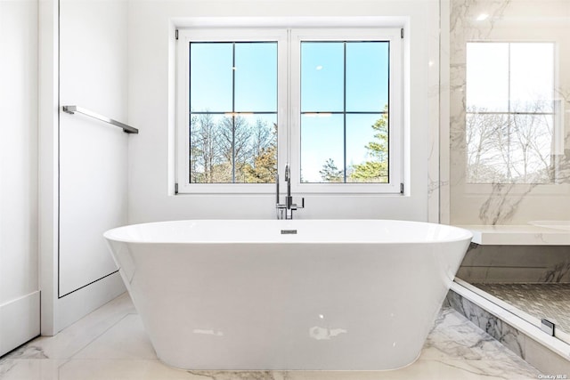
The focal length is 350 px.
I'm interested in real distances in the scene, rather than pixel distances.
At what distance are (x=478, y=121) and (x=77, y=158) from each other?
223 centimetres

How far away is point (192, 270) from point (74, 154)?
1.08 m

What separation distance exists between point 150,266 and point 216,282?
24 centimetres

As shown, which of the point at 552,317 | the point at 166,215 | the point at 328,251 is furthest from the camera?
the point at 166,215

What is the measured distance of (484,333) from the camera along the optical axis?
1.70m

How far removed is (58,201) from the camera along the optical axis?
66.0 inches

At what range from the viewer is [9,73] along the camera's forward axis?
4.82 feet

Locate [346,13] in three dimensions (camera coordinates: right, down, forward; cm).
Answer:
(41, -116, 230)

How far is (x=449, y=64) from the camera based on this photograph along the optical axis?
2.13m

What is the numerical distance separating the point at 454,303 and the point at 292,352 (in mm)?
1171

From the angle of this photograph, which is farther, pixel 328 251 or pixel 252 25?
pixel 252 25

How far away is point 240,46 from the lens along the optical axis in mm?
2482

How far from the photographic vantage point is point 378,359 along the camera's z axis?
1.34 meters

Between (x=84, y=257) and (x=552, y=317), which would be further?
(x=84, y=257)

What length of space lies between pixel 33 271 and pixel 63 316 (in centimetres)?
28

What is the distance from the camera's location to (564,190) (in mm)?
1670

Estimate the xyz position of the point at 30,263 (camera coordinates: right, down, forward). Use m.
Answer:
(-1.16, 0.34, 1.59)

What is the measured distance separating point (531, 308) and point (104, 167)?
2313mm

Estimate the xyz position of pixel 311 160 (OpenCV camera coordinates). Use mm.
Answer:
(185, -207, 2465)

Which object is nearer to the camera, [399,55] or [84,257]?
[84,257]

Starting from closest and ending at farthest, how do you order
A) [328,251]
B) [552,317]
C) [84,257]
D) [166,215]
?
[328,251] → [552,317] → [84,257] → [166,215]

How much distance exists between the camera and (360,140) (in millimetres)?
2459

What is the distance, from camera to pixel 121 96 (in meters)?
2.25
